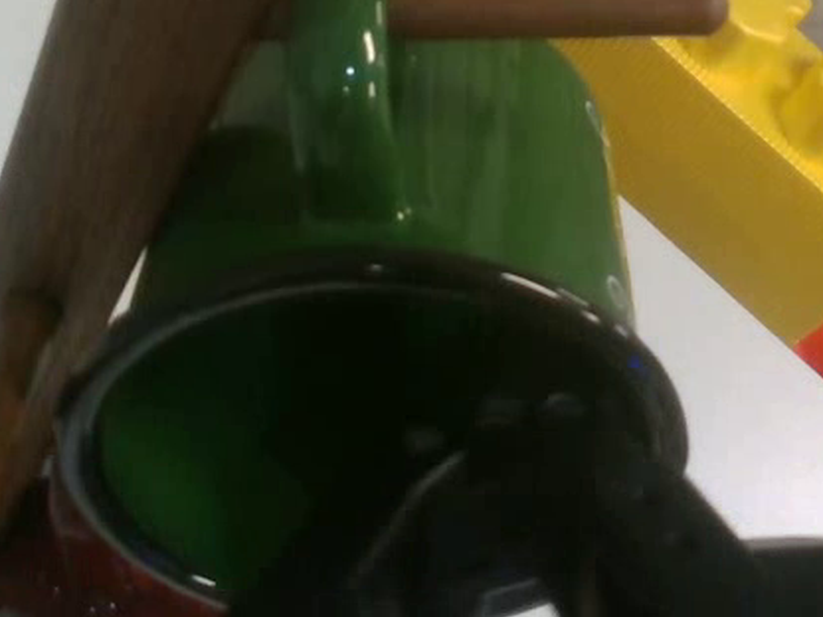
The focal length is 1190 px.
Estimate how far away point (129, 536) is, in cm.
18.5
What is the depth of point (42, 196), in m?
0.17
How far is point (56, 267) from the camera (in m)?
0.18
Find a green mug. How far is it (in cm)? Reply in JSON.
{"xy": [384, 254], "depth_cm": 15.3}
